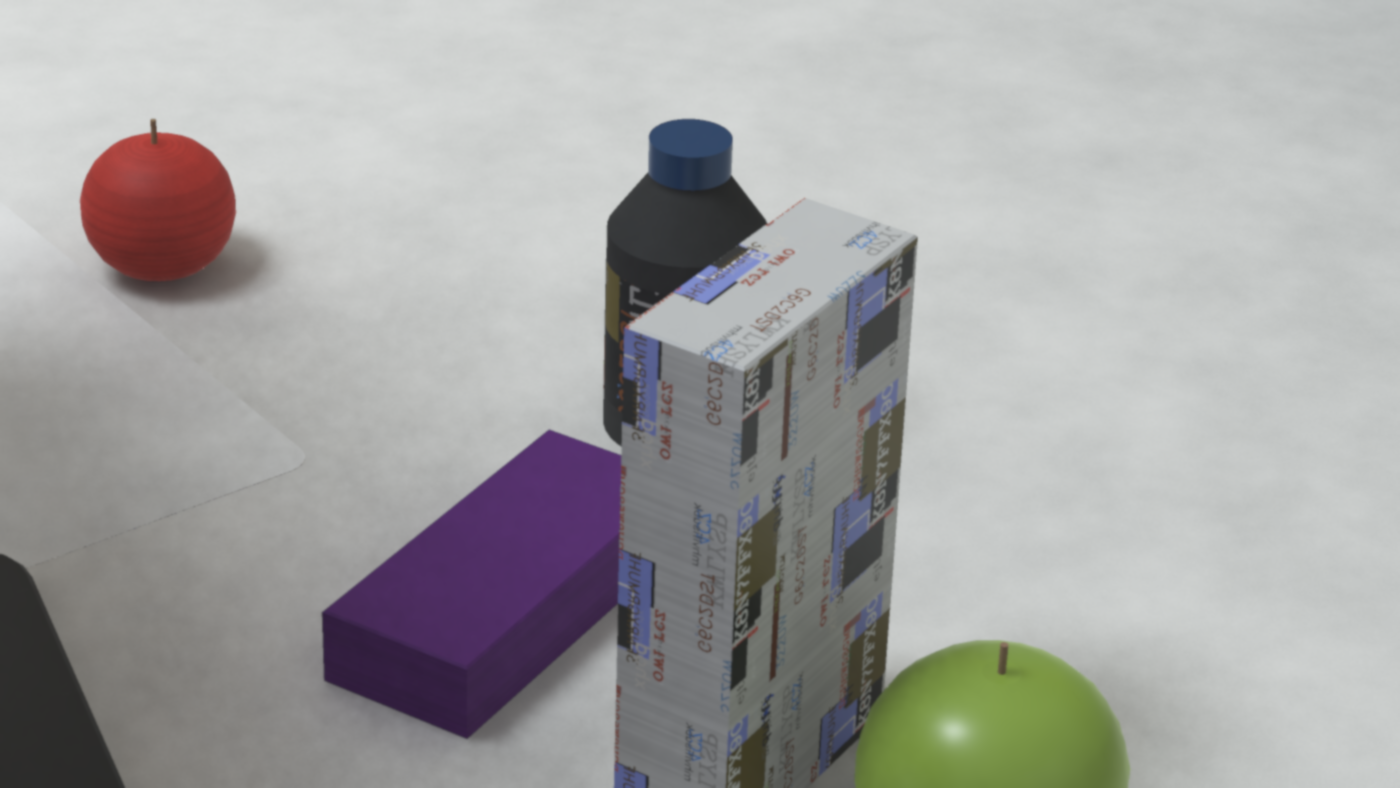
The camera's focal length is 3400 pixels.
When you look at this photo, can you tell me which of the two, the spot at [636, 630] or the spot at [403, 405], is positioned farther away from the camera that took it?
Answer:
the spot at [403, 405]
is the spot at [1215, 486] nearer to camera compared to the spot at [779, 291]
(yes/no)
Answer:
no
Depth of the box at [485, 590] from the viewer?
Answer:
1.115 m
